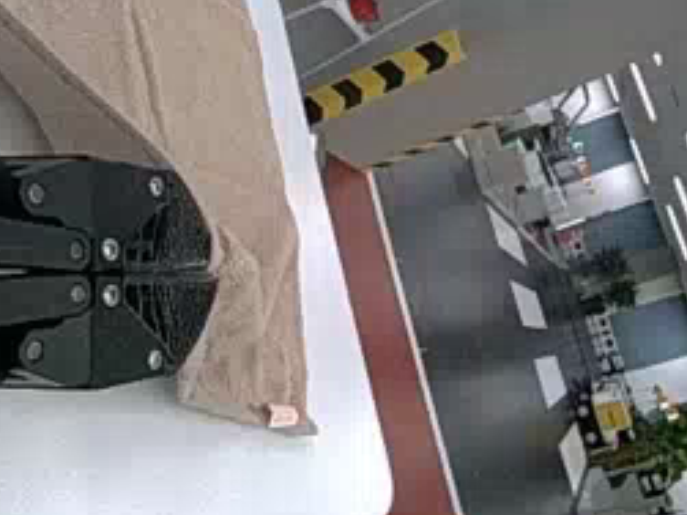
Q1. Estimate the camera's range to point (422, 253).
1) 12.7 feet
2) 7.7 feet
A1. 1) 12.7 feet

Q2. Estimate the distance from the camera to point (496, 442).
1) 5.8 feet
2) 8.8 feet
3) 13.2 feet
4) 3.9 feet
A2. 3) 13.2 feet

Q3. How long would a straight line from point (368, 91) to point (496, 442) be?
1) 8.9 feet
2) 5.6 feet
A3. 1) 8.9 feet

Q4. Work out how far point (368, 91) is from the camera's viewpoint.
1) 12.6 feet
2) 3.2 feet
3) 8.0 feet
4) 5.1 feet
A4. 3) 8.0 feet

Q5. Verify: point (348, 182) has smaller depth from the camera than point (242, 401).
1) Yes
2) No
A5. 2) No

Q6. i need the depth for point (335, 204)
1) 13.4 feet
2) 29.0 feet
3) 9.2 feet
4) 19.7 feet
A6. 3) 9.2 feet

Q7. please estimate depth for point (343, 398)
1) 1.1 feet
2) 1.7 feet
A7. 2) 1.7 feet

